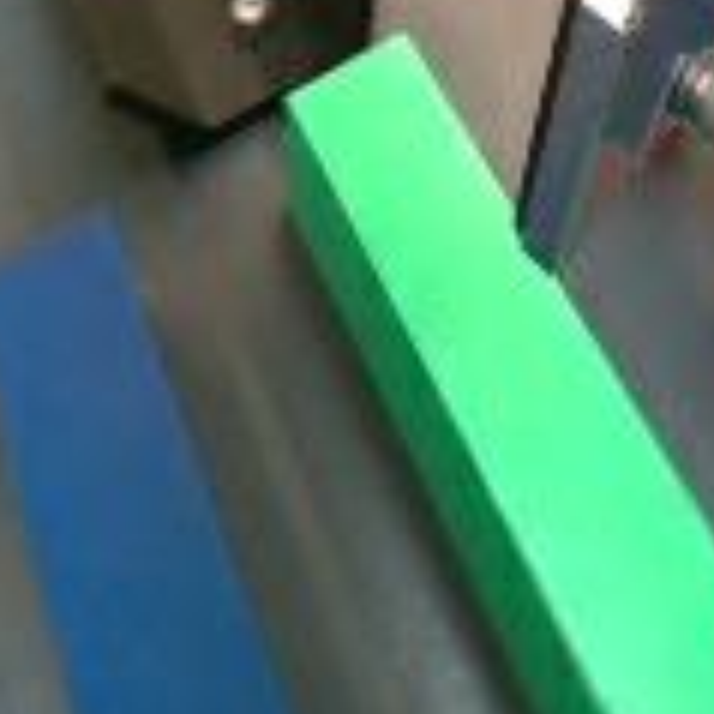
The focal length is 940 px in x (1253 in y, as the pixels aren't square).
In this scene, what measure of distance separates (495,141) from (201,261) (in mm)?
94

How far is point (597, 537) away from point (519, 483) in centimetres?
1.8

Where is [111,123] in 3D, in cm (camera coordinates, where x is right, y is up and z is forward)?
(-7.5, 5.4, 27.9)

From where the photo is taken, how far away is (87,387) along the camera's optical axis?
0.208 m

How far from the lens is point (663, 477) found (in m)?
0.210

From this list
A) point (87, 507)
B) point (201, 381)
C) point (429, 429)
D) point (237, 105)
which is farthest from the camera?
point (237, 105)

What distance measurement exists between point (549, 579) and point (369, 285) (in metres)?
0.067

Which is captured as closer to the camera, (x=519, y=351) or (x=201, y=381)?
(x=519, y=351)

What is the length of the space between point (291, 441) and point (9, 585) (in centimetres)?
7.4

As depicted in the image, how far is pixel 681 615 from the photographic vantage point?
0.199m

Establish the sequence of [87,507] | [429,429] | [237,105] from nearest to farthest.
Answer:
1. [87,507]
2. [429,429]
3. [237,105]

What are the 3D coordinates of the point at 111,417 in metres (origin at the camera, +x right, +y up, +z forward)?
(-0.054, -0.010, 0.206)

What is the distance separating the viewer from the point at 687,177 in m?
0.285

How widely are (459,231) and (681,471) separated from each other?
0.077 m

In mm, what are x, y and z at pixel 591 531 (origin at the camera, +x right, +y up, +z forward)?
(49, -27, 204)

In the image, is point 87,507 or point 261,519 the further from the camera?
point 261,519

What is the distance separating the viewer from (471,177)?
0.235 meters

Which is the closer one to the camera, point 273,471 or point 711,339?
point 273,471

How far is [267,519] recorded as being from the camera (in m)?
0.239

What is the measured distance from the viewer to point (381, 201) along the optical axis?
230 millimetres

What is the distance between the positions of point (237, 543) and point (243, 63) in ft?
0.367

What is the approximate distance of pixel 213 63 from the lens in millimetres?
281

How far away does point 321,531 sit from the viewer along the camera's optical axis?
23.9cm
